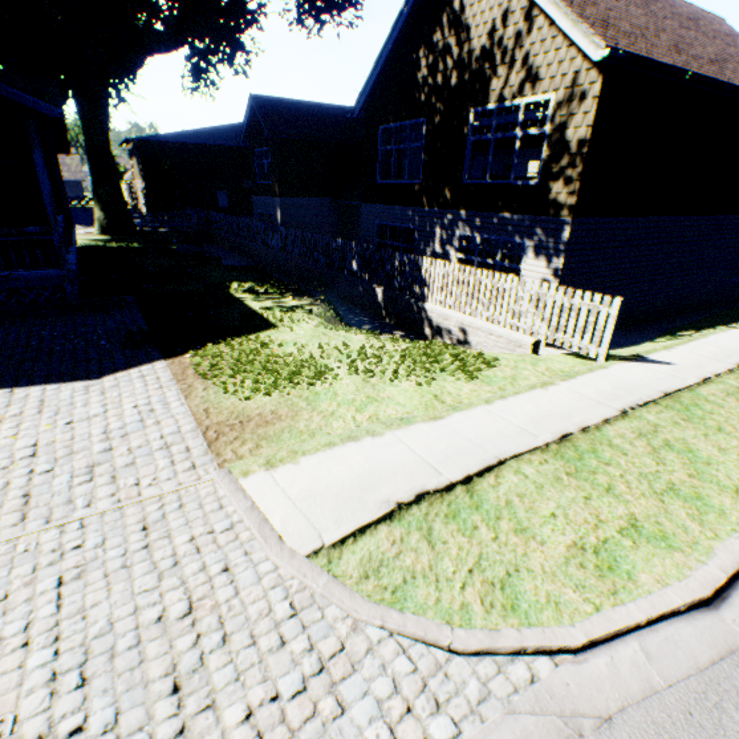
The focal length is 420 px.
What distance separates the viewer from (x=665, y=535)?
4.15m

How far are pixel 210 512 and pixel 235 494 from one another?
12.0 inches

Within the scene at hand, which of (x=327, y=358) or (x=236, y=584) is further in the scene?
(x=327, y=358)

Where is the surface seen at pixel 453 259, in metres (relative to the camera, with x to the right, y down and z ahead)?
(2.84, -3.79, 14.92)

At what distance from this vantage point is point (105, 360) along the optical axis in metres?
7.82

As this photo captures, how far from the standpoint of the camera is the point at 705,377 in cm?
793

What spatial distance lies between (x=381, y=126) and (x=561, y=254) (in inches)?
377

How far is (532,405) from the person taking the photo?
660 centimetres

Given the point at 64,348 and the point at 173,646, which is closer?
the point at 173,646

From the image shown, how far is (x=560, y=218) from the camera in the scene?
1141 cm

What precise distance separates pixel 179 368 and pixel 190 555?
4717mm

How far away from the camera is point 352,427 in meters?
5.93

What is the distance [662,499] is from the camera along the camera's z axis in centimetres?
465

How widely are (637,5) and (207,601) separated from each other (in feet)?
62.2

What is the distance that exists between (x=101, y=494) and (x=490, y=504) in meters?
4.13

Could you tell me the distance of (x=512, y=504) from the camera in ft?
14.6

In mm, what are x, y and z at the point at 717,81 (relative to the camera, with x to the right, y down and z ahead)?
(9098, -7558, 11737)

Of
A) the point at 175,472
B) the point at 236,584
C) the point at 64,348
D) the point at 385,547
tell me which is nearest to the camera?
the point at 236,584

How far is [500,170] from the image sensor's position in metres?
31.9

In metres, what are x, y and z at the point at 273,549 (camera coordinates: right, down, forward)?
(-0.86, 1.61, 3.72)

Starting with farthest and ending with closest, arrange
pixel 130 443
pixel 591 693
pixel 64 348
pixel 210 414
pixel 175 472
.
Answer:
pixel 64 348, pixel 210 414, pixel 130 443, pixel 175 472, pixel 591 693

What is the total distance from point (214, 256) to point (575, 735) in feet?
68.0
